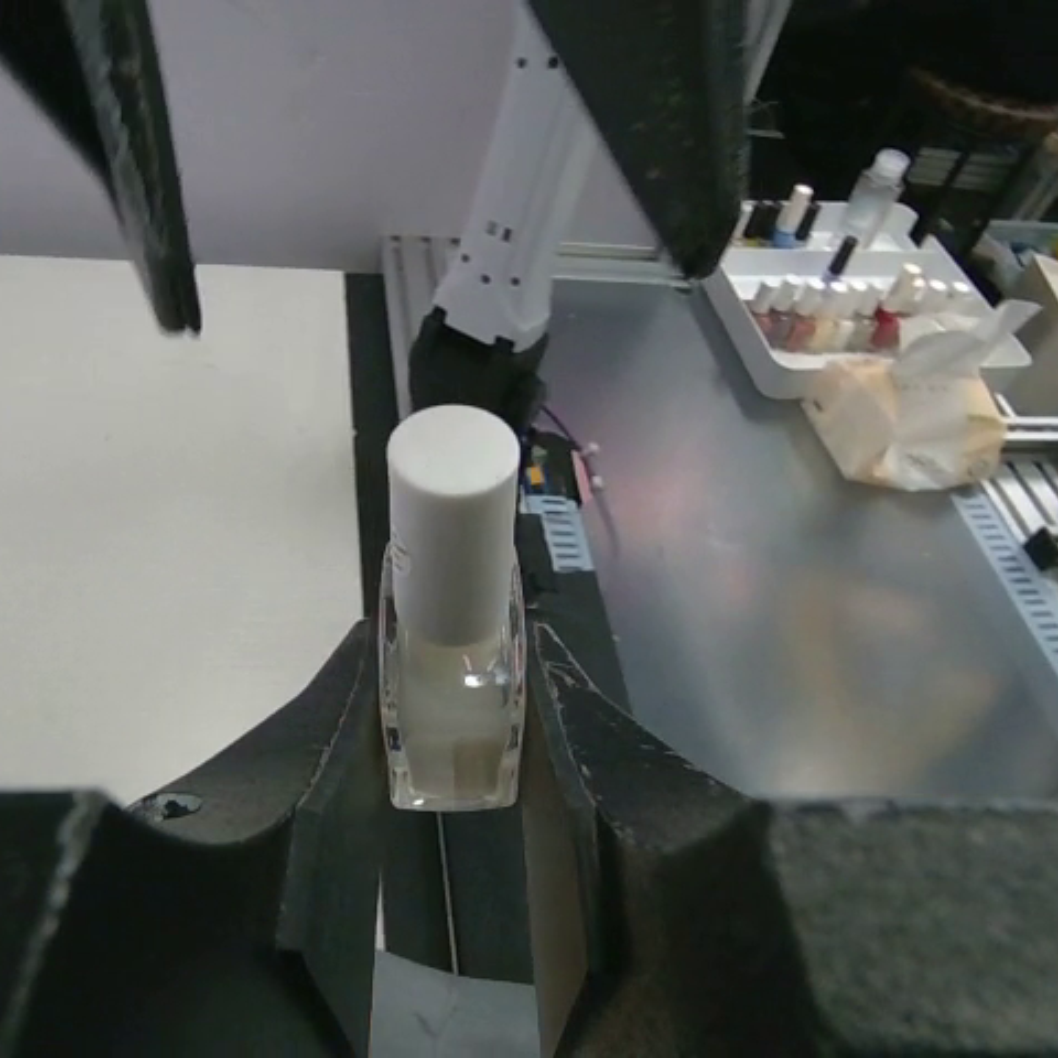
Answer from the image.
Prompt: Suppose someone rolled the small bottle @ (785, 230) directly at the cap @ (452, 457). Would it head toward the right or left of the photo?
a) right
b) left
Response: b

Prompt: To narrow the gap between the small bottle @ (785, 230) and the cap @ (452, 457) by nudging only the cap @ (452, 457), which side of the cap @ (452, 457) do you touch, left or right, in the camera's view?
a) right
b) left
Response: b

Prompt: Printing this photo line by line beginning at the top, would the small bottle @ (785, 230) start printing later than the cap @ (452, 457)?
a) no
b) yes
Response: a

